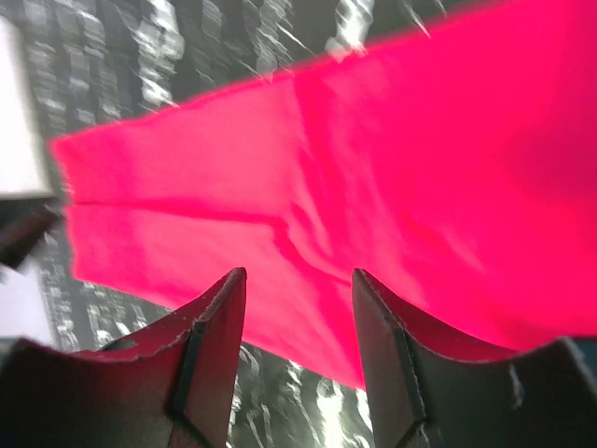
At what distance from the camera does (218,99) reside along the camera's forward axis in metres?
0.299

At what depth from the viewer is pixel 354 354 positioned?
265 mm

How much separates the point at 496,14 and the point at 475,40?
0.52 inches

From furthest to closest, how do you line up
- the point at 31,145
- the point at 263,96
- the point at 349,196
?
the point at 31,145 > the point at 263,96 > the point at 349,196

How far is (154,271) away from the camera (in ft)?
1.356

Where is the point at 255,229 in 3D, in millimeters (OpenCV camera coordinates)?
(-38, 1, 299)

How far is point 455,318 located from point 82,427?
0.206 metres

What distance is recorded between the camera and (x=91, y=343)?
59.7 cm

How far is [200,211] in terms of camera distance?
33.8 centimetres

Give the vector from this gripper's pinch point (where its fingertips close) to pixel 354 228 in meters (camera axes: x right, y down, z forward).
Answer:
(0.036, -0.019, 0.090)

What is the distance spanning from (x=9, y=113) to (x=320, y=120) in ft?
1.888

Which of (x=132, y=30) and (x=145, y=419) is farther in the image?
(x=132, y=30)

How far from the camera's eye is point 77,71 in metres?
0.438

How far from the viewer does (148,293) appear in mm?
437

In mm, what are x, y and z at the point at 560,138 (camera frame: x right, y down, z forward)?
(118, -41, 165)

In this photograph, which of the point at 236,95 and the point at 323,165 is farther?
the point at 236,95

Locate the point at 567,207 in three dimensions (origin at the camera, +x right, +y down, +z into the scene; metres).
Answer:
(0.125, -0.010, 0.170)

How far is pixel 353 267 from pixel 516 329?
10.1 cm

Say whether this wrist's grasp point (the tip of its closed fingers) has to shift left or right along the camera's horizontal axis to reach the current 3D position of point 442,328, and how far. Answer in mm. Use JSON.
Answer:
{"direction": "right", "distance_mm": 34}

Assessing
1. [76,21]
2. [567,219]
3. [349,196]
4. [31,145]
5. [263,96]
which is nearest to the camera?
[567,219]

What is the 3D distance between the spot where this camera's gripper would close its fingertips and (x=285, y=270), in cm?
14.0

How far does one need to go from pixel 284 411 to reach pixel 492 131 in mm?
285

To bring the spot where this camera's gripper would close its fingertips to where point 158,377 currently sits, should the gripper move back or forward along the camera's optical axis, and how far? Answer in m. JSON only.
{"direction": "back", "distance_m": 0.091}

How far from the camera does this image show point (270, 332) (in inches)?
12.44

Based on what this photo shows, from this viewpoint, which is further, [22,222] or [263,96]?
[22,222]

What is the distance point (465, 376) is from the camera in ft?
0.155
